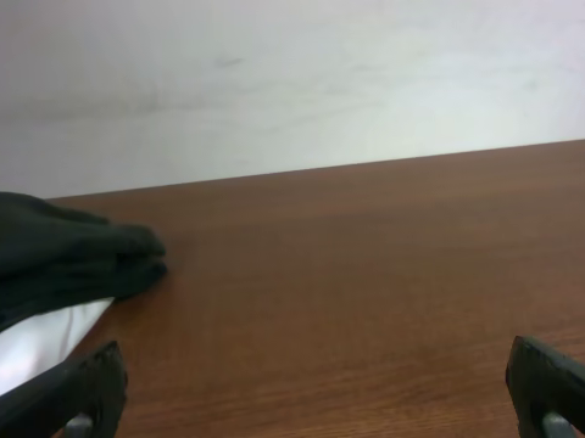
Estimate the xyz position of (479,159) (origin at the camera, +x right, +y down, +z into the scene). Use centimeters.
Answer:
(28.8, -9.1, 58.8)

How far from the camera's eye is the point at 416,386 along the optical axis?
0.894 feet

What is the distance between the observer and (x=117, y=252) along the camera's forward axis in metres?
0.359

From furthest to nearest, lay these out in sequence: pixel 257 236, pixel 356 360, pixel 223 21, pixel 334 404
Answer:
pixel 223 21 → pixel 257 236 → pixel 356 360 → pixel 334 404

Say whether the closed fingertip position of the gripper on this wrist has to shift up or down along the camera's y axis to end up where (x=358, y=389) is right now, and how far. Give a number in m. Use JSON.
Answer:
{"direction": "down", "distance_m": 0.087}

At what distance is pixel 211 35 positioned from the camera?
52.8 cm

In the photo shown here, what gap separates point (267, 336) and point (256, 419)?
75mm

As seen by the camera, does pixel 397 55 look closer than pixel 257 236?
No

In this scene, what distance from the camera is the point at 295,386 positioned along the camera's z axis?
0.285 m

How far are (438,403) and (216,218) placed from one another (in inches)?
13.61

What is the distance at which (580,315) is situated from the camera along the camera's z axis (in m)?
0.307

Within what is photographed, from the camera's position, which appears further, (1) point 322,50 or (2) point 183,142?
(2) point 183,142

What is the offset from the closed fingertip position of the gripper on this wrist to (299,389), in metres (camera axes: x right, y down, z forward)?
(-0.001, 0.088, 0.187)

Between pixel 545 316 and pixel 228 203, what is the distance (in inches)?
15.47

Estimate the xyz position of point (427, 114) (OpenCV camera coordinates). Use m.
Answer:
(0.205, -0.158, 0.588)

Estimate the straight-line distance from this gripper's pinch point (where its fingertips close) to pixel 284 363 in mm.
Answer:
223

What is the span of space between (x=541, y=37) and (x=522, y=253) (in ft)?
1.180

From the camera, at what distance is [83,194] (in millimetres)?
625

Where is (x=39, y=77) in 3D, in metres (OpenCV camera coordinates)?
(-0.334, -0.188, 0.544)

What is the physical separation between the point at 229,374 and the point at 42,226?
19.1 cm

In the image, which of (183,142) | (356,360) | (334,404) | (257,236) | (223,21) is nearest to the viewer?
(334,404)

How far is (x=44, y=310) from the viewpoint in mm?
308

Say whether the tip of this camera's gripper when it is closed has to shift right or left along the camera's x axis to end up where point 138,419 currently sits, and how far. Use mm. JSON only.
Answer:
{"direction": "left", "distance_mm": 112}

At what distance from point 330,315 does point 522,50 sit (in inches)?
19.38

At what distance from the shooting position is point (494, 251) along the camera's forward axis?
39.4 centimetres

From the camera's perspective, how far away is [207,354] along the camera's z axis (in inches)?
12.66
